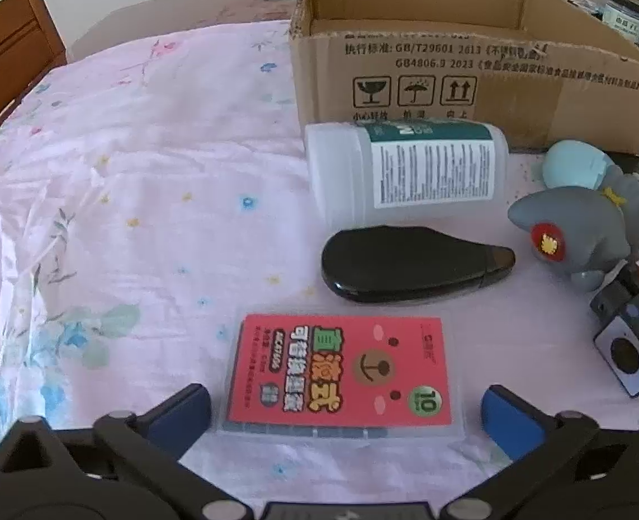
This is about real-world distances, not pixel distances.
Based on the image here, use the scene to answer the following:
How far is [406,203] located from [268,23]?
0.348 m

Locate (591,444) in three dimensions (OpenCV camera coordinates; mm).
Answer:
(61, 41, 72)

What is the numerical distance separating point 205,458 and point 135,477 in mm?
70

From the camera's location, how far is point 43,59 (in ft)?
1.536

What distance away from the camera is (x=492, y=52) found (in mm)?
186

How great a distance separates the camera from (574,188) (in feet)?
0.541

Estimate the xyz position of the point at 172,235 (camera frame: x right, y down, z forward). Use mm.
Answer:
(-75, -13, 204)

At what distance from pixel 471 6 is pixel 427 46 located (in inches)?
10.62

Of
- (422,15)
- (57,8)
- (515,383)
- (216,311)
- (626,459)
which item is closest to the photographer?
(626,459)

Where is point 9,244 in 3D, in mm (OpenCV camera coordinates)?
(-193, -13, 207)

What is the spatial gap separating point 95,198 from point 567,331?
26.4 cm

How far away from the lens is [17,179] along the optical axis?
253 mm

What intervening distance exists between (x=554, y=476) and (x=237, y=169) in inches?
8.56

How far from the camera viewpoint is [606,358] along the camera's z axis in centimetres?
14.5

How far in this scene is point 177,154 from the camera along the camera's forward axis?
24.7 centimetres

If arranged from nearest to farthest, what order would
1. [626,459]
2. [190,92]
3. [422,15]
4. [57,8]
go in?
1. [626,459]
2. [190,92]
3. [422,15]
4. [57,8]

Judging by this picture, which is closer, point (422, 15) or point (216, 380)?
point (216, 380)

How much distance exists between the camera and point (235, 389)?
5.82 inches

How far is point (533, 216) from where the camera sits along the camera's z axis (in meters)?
0.165

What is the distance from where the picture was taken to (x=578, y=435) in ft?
0.239

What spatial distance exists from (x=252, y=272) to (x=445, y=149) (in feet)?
0.324

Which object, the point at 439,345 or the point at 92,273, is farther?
the point at 92,273
